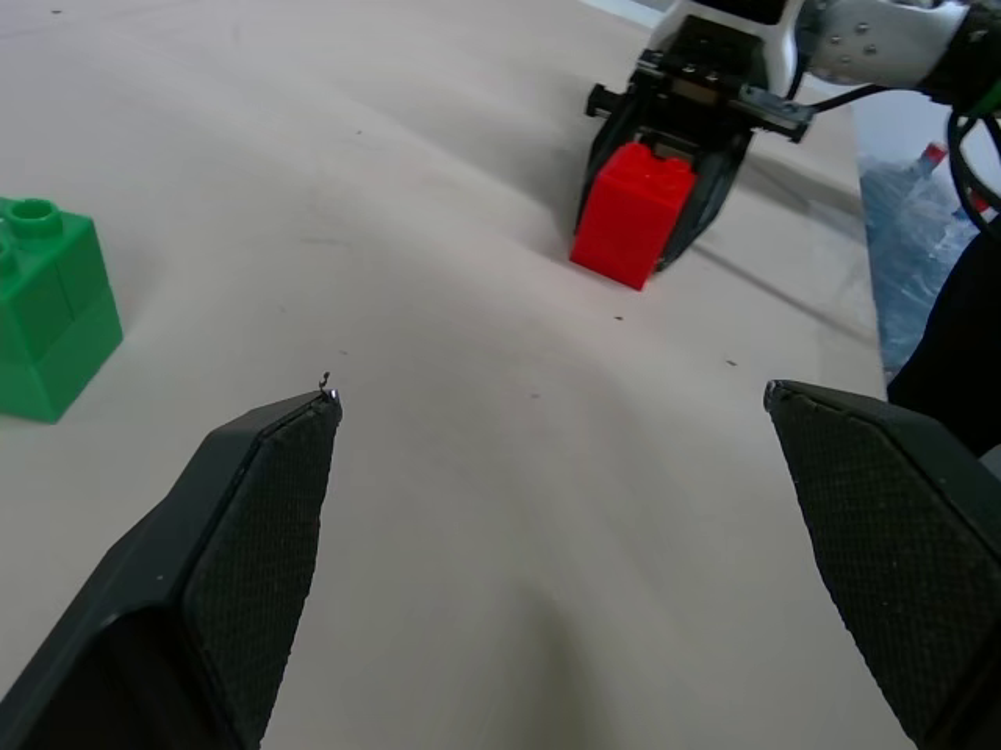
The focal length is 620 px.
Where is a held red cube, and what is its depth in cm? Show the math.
Position in the image: (634, 216)
Edge pixels: (601, 274), (656, 154)
Span in pixels = sqrt((656 - 601)^2 + (274 - 154)^2) = 132 px
Actual span: about 5.0 cm
Distance from the camera = focal length * actual span / span in pixels = 620 * 5.0 / 132 = 23.5 cm
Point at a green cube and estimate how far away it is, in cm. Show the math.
Position in the image: (50, 308)
Edge pixels: (61, 210), (61, 414)
Span in pixels = 414 - 210 = 204 px
Actual span: about 5.0 cm
Distance from the camera = focal length * actual span / span in pixels = 620 * 5.0 / 204 = 15.2 cm
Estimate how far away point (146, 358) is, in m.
0.173
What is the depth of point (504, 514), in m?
0.157
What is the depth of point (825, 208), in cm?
35.5
